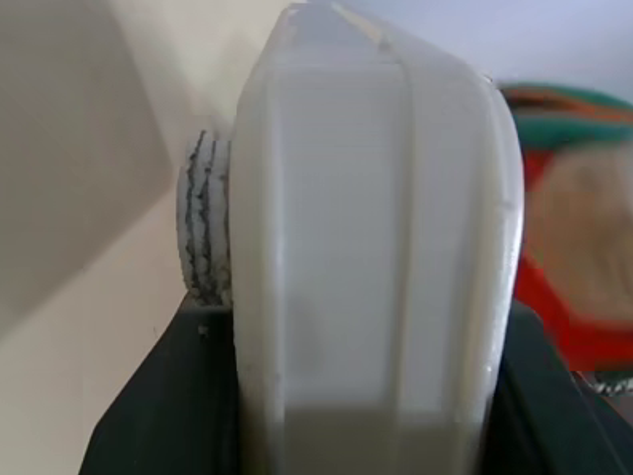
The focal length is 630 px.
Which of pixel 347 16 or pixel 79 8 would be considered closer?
pixel 347 16

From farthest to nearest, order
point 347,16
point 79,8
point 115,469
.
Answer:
point 79,8
point 347,16
point 115,469

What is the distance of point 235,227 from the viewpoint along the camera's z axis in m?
0.063

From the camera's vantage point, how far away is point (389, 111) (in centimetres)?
6.2

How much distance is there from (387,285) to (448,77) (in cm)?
2.2

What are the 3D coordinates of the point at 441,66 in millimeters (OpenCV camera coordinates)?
(13, -18, 66)

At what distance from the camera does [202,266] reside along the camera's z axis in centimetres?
7.0

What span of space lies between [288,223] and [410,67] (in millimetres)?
21

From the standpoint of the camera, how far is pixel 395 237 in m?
0.061

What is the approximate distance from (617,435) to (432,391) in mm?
18

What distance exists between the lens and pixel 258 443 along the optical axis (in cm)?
6.4

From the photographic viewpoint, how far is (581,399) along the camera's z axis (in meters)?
0.063

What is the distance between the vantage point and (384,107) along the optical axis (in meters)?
0.063

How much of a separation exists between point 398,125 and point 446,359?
0.023 m

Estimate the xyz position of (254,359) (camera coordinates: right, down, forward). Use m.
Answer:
(-0.006, 0.012, 0.062)

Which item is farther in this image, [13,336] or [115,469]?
[13,336]

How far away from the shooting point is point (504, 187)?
6.1cm

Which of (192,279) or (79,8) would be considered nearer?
(192,279)

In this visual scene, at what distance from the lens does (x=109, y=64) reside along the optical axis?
19.8 cm

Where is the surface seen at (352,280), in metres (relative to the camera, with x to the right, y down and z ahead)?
(0.003, 0.004, 0.060)

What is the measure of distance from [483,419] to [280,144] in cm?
3.4

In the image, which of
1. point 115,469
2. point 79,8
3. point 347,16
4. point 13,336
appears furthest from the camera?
point 79,8

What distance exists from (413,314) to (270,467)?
0.071 feet
